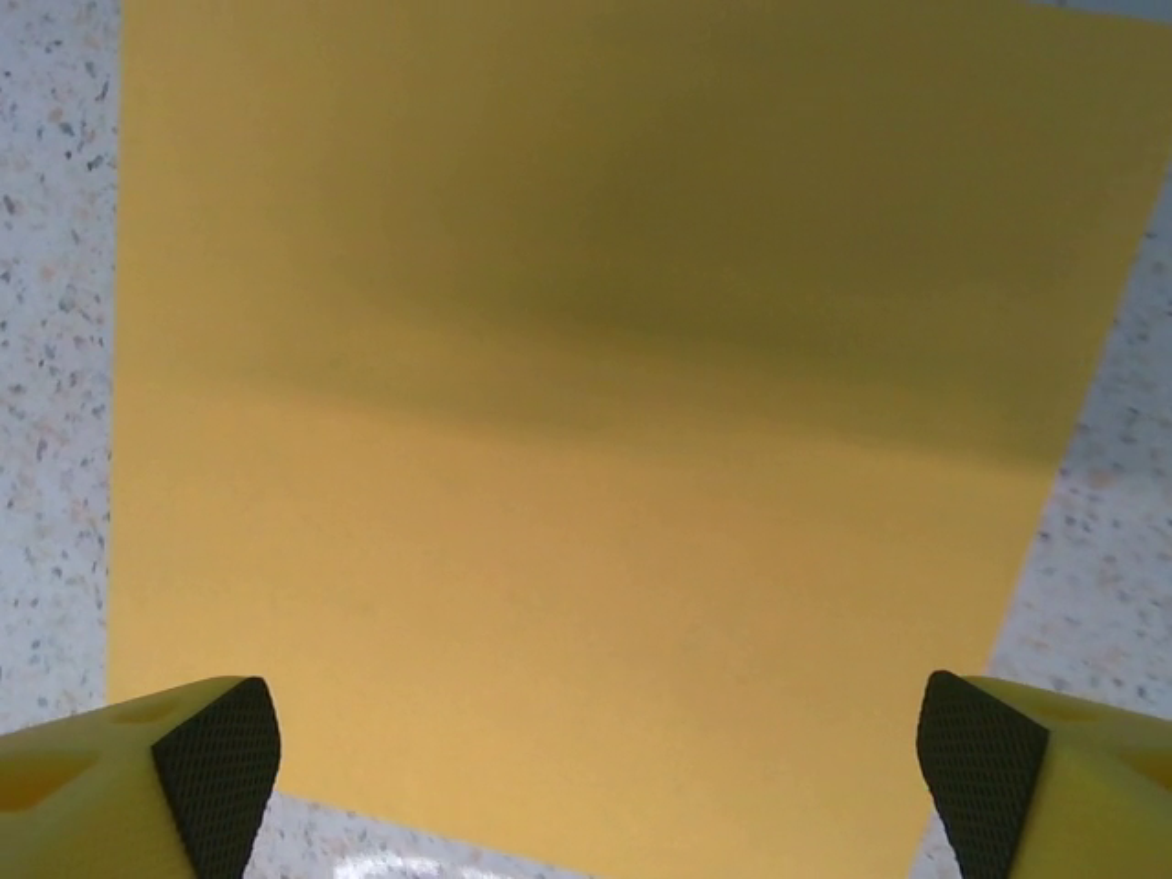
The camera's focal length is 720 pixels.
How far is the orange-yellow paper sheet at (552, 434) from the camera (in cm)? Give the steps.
Real span ~ 19.2 cm
Opposite edges: (116, 425), (1062, 445)
Apparent span = sqrt((1062 - 116)**2 + (445 - 425)**2) = 946 px
Depth = focal length * real span / apparent span = 720 * 19.2 / 946 = 14.6 cm
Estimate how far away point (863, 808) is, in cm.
15.3
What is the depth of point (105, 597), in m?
0.166
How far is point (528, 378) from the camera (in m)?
0.141
